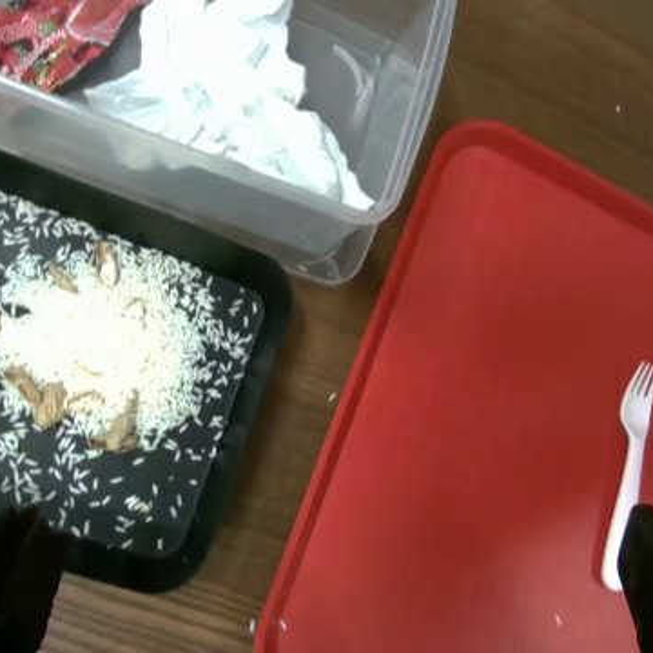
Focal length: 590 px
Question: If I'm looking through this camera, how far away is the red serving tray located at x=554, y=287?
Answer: 43.0 cm.

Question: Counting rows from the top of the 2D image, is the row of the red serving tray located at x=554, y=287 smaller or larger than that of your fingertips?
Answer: Smaller.

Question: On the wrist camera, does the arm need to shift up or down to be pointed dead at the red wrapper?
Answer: Up.

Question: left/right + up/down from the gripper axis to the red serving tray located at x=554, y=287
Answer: Right by 15.6 cm / down by 9.0 cm.

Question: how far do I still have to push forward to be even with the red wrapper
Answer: 31.9 cm.

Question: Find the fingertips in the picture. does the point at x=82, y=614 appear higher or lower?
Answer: Lower.

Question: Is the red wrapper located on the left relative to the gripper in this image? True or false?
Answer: True.

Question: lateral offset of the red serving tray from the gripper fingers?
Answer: Right by 15.6 cm.

